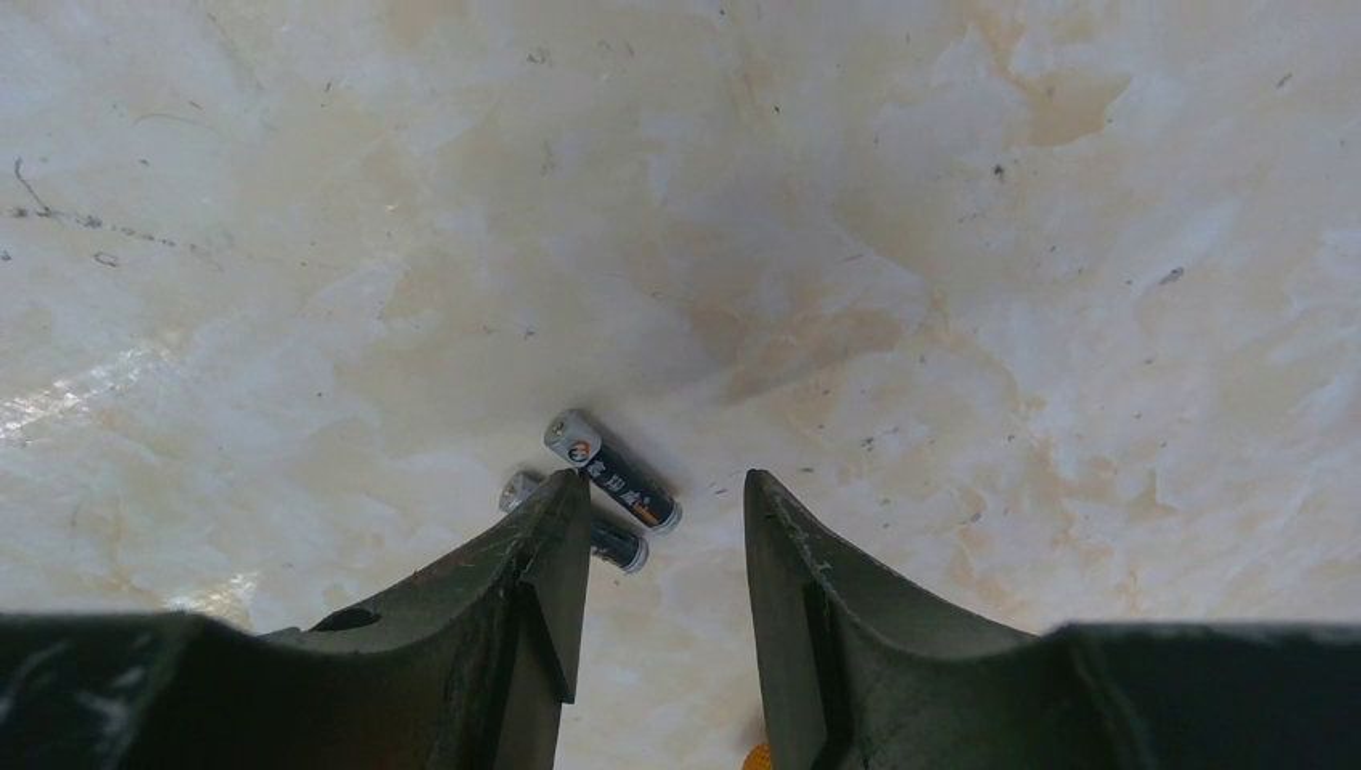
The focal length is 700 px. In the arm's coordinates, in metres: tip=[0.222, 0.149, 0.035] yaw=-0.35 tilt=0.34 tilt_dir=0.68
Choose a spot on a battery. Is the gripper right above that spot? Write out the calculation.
Battery: pixel (573, 440)
Where the gripper would land: (646, 420)
Gap right in the image ≈ -0.018 m
Gap up in the image ≈ -0.001 m
Image right, in the arm's axes = (cos(yaw), sin(yaw)) = (cos(-0.35), sin(-0.35)) = (0.939, -0.343)
Image up, in the arm's axes = (-sin(yaw), cos(yaw)) = (0.343, 0.939)
Move = gap right × image right + gap up × image up = -0.018 × (0.939, -0.343) + (-0.001) × (0.343, 0.939) = (-0.017, 0.005) m
Goal = tip + move = (0.222, 0.149) + (-0.017, 0.005) = (0.205, 0.154) m
Distance to move = √((-0.017)² + 0.005²) = 0.018 m
Lined up (within 0.02 m)? 0.018 < 0.02, so yes
